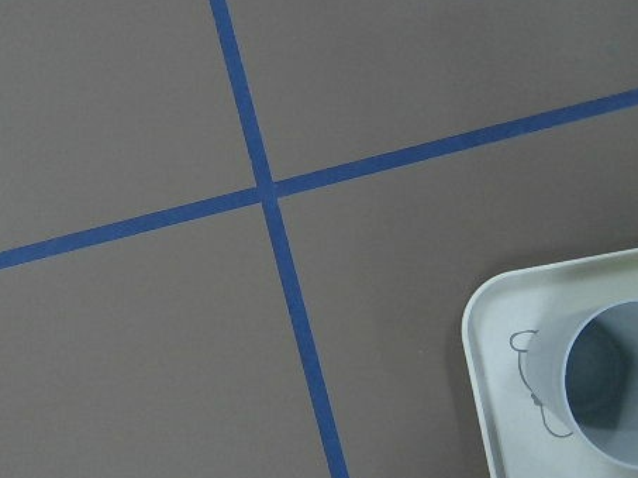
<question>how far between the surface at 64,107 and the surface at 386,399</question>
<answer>262 millimetres</answer>
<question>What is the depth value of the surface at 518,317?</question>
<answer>388 millimetres</answer>
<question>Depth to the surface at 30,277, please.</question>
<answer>386 millimetres</answer>
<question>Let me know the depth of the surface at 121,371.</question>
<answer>382 millimetres</answer>
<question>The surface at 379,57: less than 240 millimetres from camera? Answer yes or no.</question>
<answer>no</answer>
